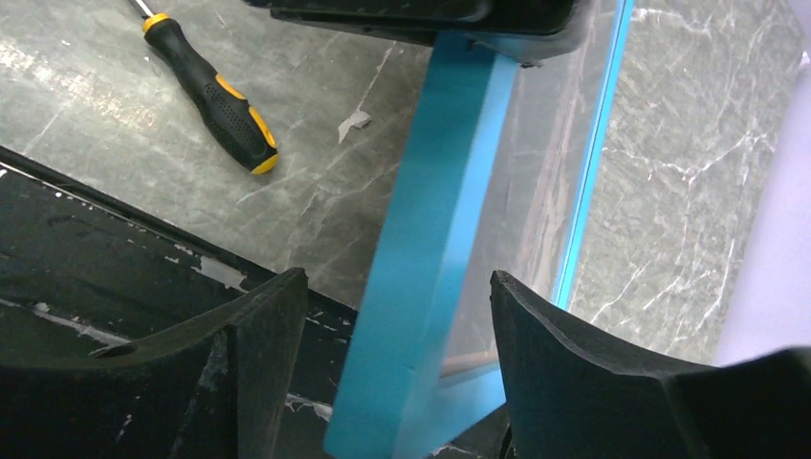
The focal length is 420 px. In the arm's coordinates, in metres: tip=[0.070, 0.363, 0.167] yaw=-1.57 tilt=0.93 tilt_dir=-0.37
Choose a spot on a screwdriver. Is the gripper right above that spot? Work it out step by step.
Screwdriver: pixel (231, 120)
Going straight down, the gripper lands at: (397, 279)
Error right in the image ≈ -0.048 m
Error up in the image ≈ 0.079 m
Image right, in the arm's axes = (cos(yaw), sin(yaw)) = (cos(-1.57), sin(-1.57)) = (0.001, -1.000)
Image up, in the arm's axes = (-sin(yaw), cos(yaw)) = (1.000, 0.001)
Move = error right × image right + error up × image up = -0.048 × (0.001, -1.000) + 0.079 × (1.000, 0.001) = (0.079, 0.048) m
Goal = tip + move = (0.070, 0.363) + (0.079, 0.048) = (0.149, 0.411) m
Distance to move = √(0.079² + 0.048²) = 0.092 m
Lined up (within 0.02 m)? 0.092 ≥ 0.02, so no
